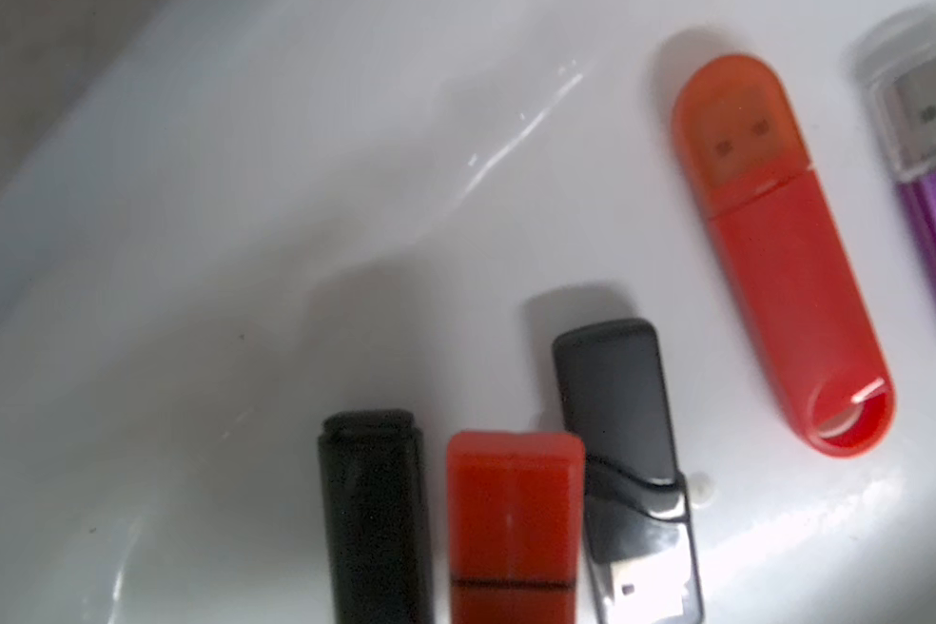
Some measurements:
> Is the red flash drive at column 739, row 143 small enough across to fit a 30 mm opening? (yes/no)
yes
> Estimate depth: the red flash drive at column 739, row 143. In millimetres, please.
99
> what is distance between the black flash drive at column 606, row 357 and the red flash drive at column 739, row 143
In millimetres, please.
37
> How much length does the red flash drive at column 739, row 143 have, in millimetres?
66
